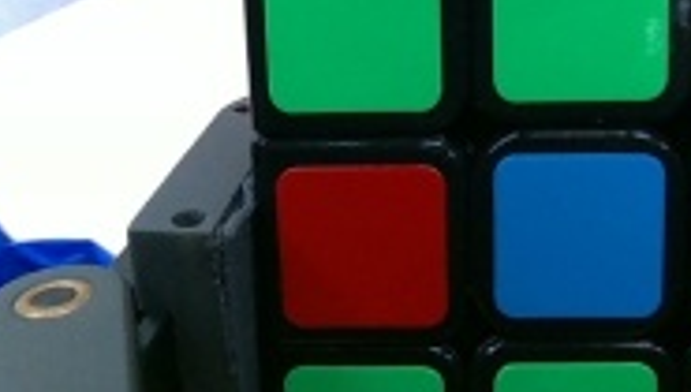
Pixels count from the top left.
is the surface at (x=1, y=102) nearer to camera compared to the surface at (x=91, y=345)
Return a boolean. False
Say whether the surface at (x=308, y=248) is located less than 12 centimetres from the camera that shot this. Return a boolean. True
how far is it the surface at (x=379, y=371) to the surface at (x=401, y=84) 3 centimetres
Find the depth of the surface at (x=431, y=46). 7 centimetres
